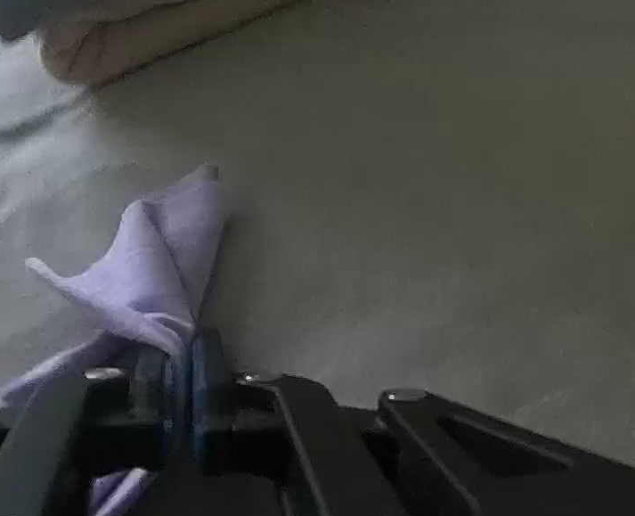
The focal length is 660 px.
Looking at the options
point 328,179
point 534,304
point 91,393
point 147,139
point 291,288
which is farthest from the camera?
point 147,139

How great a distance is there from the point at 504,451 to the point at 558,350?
0.213ft

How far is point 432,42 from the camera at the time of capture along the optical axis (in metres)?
0.222

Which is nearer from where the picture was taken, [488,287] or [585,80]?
[488,287]

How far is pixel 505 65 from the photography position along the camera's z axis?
8.03 inches

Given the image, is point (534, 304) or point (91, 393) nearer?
point (91, 393)

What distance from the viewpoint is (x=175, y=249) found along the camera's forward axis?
16.1 cm

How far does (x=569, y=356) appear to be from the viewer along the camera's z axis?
13.6 cm

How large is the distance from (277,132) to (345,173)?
0.033 meters

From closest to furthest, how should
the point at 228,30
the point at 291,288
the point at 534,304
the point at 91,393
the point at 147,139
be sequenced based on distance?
the point at 91,393 → the point at 534,304 → the point at 291,288 → the point at 147,139 → the point at 228,30

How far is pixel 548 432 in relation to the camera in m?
0.127

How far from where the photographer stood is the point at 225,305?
16.7 cm

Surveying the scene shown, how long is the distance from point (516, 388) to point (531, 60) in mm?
115

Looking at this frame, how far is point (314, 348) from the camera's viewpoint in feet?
0.505

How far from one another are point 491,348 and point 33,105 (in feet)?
0.714

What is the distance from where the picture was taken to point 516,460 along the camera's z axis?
7.8 centimetres

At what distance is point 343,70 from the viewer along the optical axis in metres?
0.223

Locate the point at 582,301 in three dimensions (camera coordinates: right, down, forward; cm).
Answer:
(6.1, 1.1, 14.4)

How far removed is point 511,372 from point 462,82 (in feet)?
0.340

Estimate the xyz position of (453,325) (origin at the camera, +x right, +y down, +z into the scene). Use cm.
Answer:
(3.1, 1.6, 14.9)

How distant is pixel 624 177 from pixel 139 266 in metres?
0.126

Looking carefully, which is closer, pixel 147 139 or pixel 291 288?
pixel 291 288

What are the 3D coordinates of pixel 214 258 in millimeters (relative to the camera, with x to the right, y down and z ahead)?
(-26, 0, 169)
